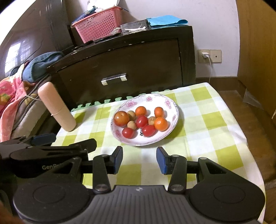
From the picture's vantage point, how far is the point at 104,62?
15.24 inches

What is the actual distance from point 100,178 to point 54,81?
0.55 meters

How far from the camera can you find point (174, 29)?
0.947ft

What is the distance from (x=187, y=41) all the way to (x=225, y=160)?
33.3 centimetres

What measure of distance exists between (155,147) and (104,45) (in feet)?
1.10

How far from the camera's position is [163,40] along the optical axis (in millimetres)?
319

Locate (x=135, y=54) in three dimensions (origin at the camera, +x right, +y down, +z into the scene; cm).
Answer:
(-1.2, -20.3, 36.1)

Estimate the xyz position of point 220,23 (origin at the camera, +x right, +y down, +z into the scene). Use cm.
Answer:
(50.0, -59.1, 49.8)

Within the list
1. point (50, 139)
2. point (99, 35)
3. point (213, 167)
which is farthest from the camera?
point (99, 35)

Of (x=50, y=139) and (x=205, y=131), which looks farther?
(x=205, y=131)

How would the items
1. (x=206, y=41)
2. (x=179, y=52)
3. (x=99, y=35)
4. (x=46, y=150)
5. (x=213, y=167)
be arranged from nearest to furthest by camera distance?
(x=213, y=167), (x=46, y=150), (x=179, y=52), (x=99, y=35), (x=206, y=41)

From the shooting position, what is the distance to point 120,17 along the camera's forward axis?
0.49 m

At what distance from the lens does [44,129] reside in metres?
0.41

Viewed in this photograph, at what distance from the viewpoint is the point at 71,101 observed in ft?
1.70

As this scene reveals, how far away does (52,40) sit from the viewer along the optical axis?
0.52 m

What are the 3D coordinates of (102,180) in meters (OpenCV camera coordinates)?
(-0.020, 0.033, 0.063)

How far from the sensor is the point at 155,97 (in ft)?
1.26

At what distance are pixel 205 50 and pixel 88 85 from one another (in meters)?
0.71

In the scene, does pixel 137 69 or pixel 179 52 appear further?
pixel 137 69

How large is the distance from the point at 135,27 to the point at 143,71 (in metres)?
0.19

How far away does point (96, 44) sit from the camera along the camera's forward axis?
0.34 metres

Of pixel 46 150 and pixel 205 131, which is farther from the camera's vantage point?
pixel 205 131
